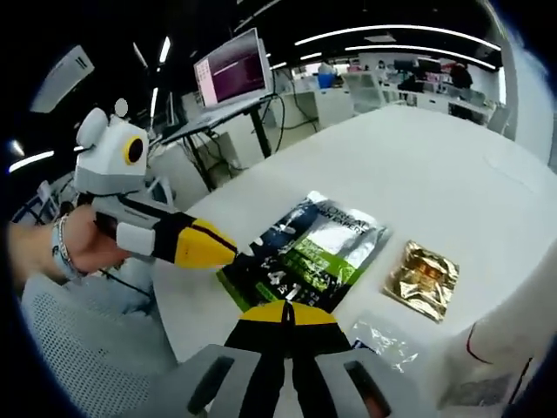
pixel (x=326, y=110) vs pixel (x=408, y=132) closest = pixel (x=408, y=132)
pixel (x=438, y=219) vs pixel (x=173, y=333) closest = pixel (x=173, y=333)
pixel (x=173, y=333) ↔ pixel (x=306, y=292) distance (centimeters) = 14.6
